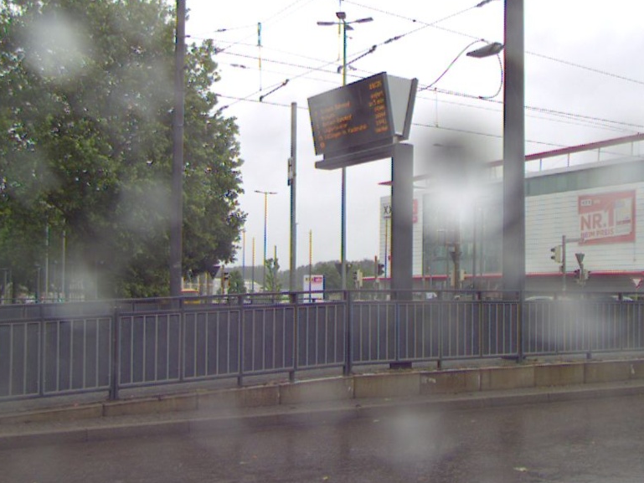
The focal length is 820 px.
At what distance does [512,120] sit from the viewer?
11.9 m

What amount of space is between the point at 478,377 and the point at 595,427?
250 centimetres

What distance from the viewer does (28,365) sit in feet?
24.8

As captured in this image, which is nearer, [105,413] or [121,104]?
[105,413]

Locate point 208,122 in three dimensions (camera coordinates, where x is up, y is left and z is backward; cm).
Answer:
(562, 563, -4078)

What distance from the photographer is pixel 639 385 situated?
1168cm

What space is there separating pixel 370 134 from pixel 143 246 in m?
28.5

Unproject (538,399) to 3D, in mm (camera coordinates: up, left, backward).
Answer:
(-1875, -2646, -10226)

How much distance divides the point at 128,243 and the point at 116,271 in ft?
4.57

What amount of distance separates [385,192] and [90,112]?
30.4 meters

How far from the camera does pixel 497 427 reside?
10.7m

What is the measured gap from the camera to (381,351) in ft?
32.6

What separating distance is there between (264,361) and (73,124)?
1180 inches

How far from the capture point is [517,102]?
1195cm

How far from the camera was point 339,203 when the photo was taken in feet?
127

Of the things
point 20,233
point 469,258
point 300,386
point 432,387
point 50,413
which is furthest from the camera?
point 20,233

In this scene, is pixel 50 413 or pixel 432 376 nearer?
pixel 50 413

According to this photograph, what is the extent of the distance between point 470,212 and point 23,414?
73.5 ft

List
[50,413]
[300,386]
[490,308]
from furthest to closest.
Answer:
[490,308] → [300,386] → [50,413]

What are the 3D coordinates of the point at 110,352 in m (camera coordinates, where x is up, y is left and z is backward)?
(-1.06, 2.09, -8.00)

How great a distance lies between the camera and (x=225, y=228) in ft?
194

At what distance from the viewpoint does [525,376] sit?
1118 centimetres

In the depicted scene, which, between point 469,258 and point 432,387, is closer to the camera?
point 432,387
